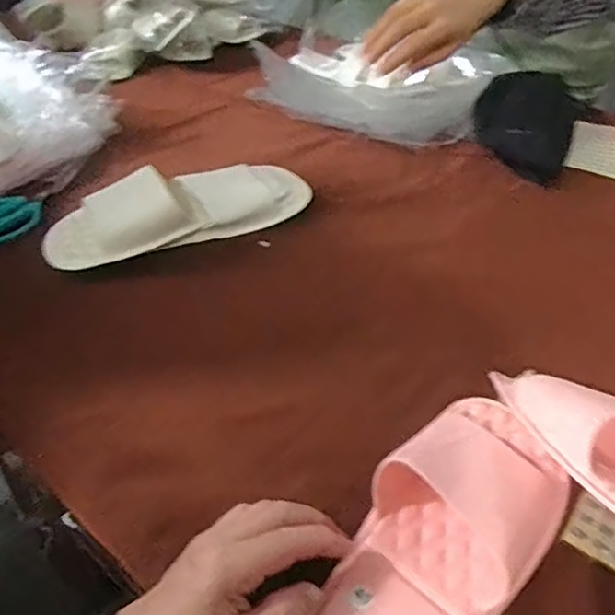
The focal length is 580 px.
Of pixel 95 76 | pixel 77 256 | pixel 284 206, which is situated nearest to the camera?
pixel 77 256

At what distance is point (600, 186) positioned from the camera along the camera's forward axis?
0.760 metres

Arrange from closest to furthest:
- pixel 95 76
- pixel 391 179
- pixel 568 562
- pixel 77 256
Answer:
1. pixel 568 562
2. pixel 77 256
3. pixel 391 179
4. pixel 95 76

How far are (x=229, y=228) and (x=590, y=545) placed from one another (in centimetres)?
46.4

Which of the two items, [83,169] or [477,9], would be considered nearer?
[477,9]

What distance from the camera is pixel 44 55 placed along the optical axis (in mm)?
884

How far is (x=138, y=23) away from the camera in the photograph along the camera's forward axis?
1045 mm

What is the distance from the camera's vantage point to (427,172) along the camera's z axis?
2.577ft

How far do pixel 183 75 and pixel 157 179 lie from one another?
0.537m

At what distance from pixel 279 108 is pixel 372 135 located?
6.07 inches

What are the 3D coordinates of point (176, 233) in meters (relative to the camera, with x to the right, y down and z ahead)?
(-0.145, -0.082, 0.642)

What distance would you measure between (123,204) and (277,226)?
0.175m

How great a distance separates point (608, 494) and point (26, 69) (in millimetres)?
939

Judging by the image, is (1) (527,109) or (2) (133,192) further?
(1) (527,109)

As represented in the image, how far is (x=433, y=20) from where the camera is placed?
24.90 inches

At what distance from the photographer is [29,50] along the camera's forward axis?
84.9 centimetres

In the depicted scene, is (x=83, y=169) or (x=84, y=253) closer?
(x=84, y=253)

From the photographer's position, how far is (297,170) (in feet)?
2.653

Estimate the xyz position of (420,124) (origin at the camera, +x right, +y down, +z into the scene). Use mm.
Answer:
(169, -274, 861)

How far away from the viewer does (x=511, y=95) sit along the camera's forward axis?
0.863 m

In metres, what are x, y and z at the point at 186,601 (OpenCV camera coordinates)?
(-0.066, 0.159, 0.321)

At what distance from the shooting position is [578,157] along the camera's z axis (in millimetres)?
792

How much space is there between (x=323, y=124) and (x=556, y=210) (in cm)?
36.0
